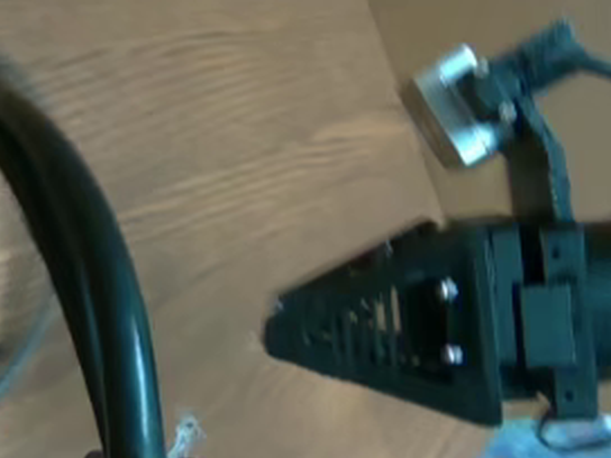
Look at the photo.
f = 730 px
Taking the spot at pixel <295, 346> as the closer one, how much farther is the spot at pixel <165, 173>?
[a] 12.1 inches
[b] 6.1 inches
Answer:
[a] 12.1 inches
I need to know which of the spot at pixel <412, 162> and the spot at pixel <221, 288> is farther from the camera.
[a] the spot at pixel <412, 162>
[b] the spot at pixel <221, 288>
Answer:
[a] the spot at pixel <412, 162>
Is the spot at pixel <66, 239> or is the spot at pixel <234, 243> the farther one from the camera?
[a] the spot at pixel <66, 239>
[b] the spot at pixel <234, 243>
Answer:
[b] the spot at pixel <234, 243>
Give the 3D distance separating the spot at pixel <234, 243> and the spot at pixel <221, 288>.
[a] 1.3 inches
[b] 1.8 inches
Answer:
[b] 1.8 inches
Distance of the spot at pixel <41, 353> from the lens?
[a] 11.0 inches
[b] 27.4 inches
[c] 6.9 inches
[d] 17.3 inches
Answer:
[d] 17.3 inches
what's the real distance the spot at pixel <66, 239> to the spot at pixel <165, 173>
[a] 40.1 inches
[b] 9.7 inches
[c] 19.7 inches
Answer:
[c] 19.7 inches
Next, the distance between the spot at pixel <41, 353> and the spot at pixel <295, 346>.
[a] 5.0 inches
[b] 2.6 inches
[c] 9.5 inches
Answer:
[c] 9.5 inches
